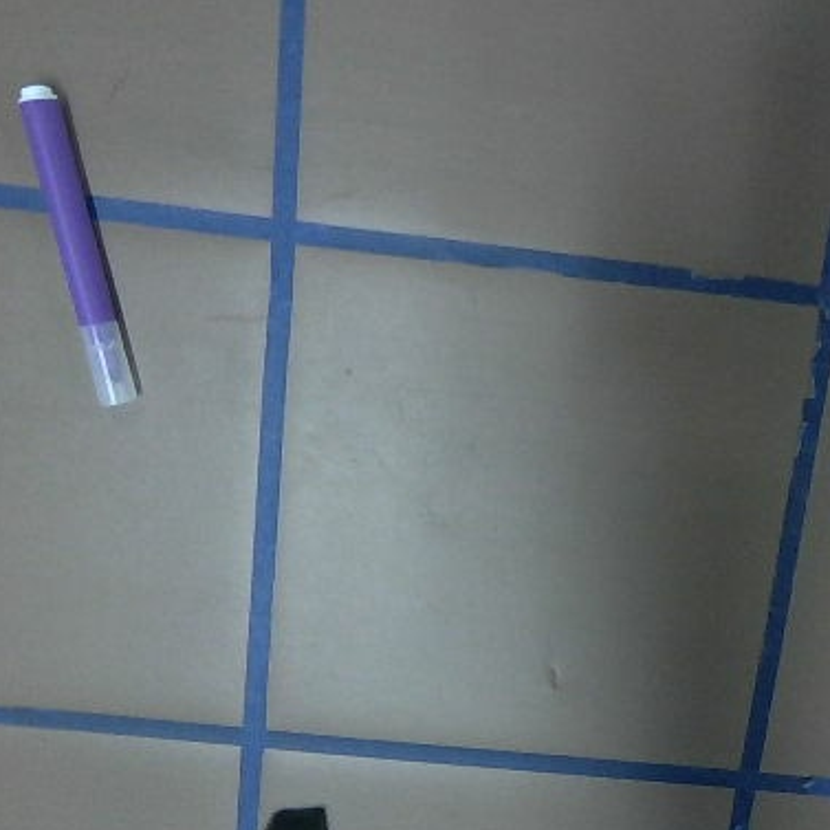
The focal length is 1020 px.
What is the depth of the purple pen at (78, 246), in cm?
41.4
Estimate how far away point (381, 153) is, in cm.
43.2
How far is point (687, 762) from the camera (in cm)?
50.6
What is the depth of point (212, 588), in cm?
47.3
